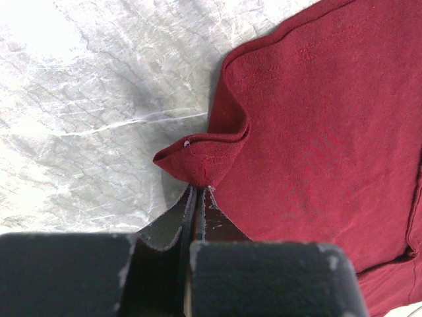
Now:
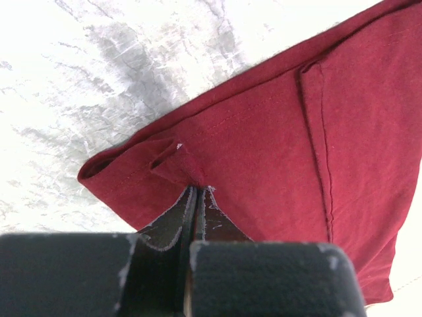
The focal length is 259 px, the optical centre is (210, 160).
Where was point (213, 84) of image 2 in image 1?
out of view
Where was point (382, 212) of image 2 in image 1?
out of view
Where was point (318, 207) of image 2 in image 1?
[415, 157]
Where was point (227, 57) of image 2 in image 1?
out of view
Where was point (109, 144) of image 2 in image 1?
[254, 31]
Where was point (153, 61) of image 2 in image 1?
out of view
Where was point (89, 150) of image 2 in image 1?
[234, 36]
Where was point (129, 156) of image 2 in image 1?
[272, 48]
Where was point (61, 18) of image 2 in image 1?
out of view
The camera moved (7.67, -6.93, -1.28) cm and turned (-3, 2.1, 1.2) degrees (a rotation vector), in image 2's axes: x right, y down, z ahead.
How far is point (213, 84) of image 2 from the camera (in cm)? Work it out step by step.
Same point in image 1: out of view, so can't triangulate
Depth by eye ≈ 15.0 cm
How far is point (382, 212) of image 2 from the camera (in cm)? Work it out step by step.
Same point in image 1: out of view, so can't triangulate
Depth by eye ≈ 31.7 cm
